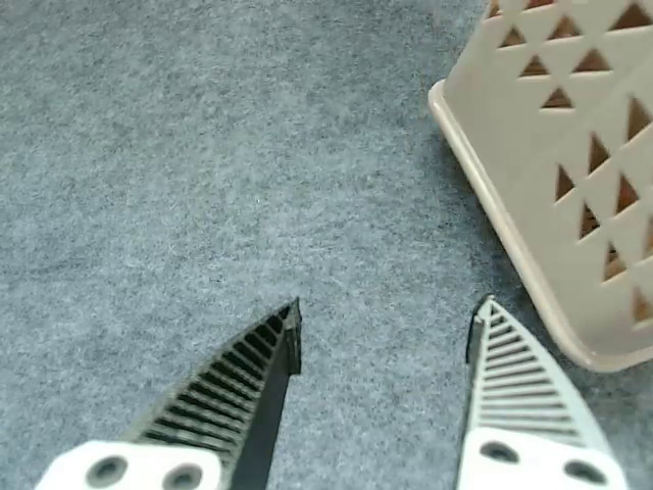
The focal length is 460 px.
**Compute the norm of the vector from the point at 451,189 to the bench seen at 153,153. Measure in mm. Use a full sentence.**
In the real scene, the point at 451,189 and the bench seen at 153,153 are separated by 158 mm, point to point.

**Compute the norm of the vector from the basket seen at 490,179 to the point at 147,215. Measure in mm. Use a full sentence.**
In the real scene, the basket seen at 490,179 and the point at 147,215 are separated by 164 mm, point to point.

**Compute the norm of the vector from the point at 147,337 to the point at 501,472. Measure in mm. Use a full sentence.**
In the real scene, the point at 147,337 and the point at 501,472 are separated by 176 mm, point to point.

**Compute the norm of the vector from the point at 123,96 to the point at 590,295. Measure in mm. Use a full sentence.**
In the real scene, the point at 123,96 and the point at 590,295 are separated by 257 mm, point to point.

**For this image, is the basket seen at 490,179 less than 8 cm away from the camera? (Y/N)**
N.

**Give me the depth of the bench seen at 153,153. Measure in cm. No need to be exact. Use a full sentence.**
Looking through the camera, the bench seen at 153,153 is about 25 cm away.

